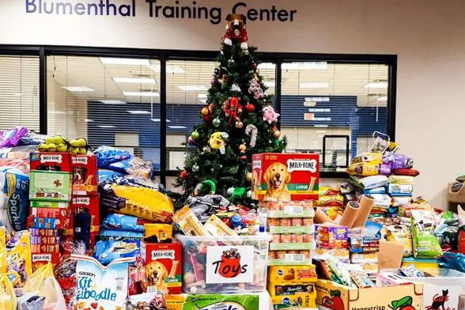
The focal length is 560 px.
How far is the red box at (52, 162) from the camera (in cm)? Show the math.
Edge pixels: (29, 160), (71, 162)
True size ≈ 29.6 cm
Size in pixels = √((71 − 29)² + (162 − 160)²) = 42 px
Distance = focal length × true size ÷ size in pixels = 560 × 29.6 ÷ 42 = 394.7 cm
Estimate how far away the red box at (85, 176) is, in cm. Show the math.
Edge pixels: (84, 154), (85, 195)
True size ≈ 30.4 cm
Size in pixels = √((85 − 84)² + (195 − 154)²) = 41 px
Distance = focal length × true size ÷ size in pixels = 560 × 30.4 ÷ 41 = 415.2 cm
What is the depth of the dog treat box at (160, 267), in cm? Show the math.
Edge pixels: (168, 242), (168, 293)
True size ≈ 33.7 cm
Size in pixels = 293 − 242 = 51 px
Distance = focal length × true size ÷ size in pixels = 560 × 33.7 ÷ 51 = 370.0 cm
